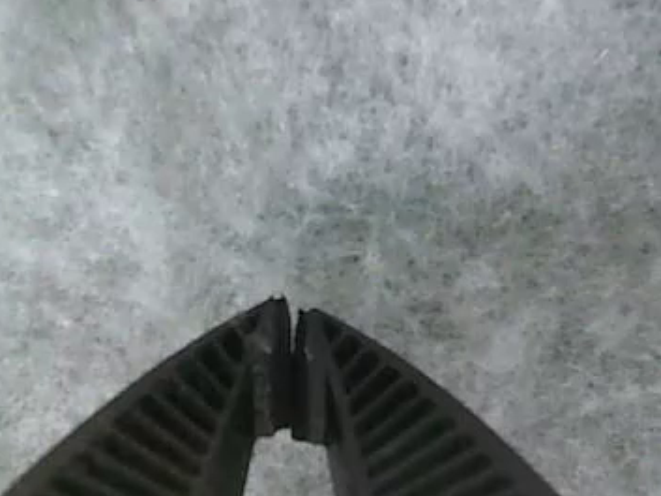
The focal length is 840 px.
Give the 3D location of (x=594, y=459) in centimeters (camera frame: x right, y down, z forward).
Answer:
(4.3, 3.4, 13.8)

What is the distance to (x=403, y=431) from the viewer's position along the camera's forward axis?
0.329 feet

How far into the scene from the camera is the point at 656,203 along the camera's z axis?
4.96 inches

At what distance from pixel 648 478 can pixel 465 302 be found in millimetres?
44

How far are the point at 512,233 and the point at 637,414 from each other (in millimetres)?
37

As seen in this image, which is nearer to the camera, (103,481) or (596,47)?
(103,481)

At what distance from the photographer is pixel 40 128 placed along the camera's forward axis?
119 millimetres

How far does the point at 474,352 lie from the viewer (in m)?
0.131

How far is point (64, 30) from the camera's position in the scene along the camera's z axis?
0.115 m

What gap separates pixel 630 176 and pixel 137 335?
3.05 inches

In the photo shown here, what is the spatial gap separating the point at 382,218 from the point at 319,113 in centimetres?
1.8

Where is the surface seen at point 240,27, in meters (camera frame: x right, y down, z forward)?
(-0.013, -0.031, 0.116)

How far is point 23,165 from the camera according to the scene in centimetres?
12.0

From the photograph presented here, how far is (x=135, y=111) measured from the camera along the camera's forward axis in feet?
0.389

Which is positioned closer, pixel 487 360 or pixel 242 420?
pixel 242 420

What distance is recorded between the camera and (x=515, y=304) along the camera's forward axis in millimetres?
129

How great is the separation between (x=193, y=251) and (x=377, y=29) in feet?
0.138

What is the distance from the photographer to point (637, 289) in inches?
5.10

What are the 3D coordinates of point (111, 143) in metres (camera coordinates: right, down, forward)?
(-0.031, -0.015, 0.120)

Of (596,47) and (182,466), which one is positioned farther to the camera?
(596,47)
